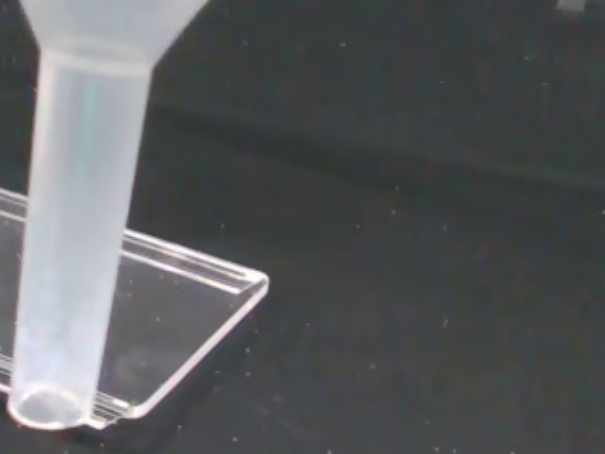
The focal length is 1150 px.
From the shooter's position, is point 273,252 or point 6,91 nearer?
point 273,252

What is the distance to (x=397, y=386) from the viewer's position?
0.38 m

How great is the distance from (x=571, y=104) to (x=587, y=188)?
0.346 feet

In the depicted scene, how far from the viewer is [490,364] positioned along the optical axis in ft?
1.29

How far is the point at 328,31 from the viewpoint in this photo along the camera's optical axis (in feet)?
2.29

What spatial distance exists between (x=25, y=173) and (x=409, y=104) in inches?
8.37

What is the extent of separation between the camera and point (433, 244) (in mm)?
469

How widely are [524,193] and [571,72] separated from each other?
7.05 inches

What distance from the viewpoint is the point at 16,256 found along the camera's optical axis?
1.345 ft

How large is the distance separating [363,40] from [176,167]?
217 millimetres

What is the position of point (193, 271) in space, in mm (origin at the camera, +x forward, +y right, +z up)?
(419, -40, -16)

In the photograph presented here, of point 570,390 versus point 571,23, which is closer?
point 570,390

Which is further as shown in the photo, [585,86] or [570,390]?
[585,86]

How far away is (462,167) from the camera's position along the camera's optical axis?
54.1 centimetres

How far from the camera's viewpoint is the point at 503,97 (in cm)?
62.8

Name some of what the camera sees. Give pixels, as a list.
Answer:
- funnel (99,127)

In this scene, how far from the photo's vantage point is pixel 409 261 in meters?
0.45

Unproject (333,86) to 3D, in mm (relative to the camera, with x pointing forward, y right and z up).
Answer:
(618, 16, 75)
